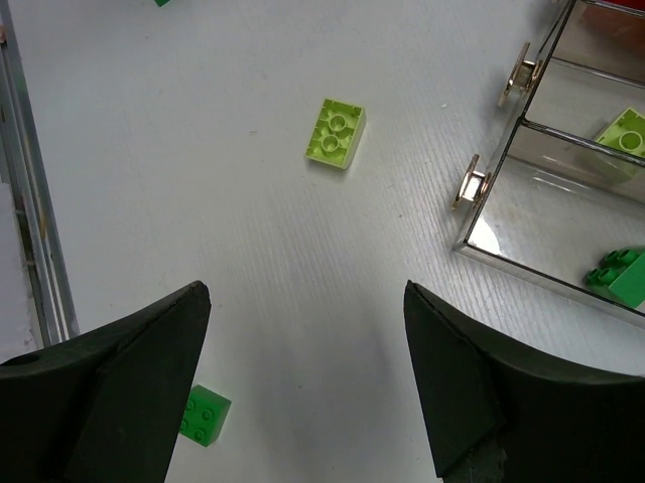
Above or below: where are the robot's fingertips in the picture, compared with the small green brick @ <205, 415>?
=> The robot's fingertips appear above the small green brick @ <205, 415> in the picture.
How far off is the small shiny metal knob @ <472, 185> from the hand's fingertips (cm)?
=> I'd put it at 15.7 cm.
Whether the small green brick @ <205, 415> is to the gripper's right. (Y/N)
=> N.
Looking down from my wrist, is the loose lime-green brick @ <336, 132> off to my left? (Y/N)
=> N.
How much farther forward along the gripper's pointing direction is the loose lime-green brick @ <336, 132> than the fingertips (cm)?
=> Around 16.9 cm forward.
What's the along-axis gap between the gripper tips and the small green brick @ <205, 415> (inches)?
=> Roughly 0.3 in.
